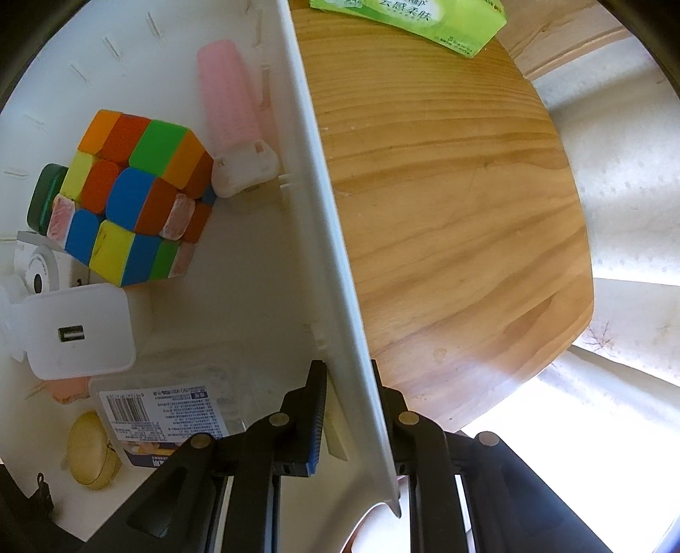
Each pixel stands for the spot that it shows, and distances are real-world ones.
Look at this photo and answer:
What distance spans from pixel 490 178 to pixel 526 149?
0.068 meters

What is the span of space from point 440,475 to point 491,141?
20.7cm

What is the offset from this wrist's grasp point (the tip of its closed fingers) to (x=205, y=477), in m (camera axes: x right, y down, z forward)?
(-0.039, 0.012, -0.078)

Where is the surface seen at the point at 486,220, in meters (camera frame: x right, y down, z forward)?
(0.095, -0.052, 0.152)

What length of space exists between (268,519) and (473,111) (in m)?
0.243

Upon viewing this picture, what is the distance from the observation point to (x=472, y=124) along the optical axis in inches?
5.65

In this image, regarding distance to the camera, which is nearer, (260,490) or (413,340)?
(260,490)

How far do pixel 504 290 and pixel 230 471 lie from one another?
0.186 metres

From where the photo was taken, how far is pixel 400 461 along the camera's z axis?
0.225ft

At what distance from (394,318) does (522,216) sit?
131mm

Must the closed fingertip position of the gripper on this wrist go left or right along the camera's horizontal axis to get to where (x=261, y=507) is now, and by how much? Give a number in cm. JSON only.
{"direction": "left", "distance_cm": 2.0}

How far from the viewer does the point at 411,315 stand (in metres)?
0.145

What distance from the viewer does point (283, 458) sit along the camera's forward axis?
0.067 metres

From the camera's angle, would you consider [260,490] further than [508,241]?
No

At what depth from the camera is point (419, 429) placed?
0.074 metres

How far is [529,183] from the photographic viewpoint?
15.9 centimetres

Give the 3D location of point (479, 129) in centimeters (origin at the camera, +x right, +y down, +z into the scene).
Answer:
(9.9, -12.4, 14.5)

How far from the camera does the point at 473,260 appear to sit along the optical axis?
152 mm

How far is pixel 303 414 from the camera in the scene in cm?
8.4

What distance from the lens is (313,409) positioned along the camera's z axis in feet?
0.283

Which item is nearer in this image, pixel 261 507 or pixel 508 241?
pixel 261 507

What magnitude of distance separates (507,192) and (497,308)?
0.086 meters

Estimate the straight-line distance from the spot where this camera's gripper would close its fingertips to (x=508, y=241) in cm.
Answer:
14.2

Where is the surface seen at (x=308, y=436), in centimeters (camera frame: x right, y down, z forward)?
(-1.1, 4.4, 7.5)
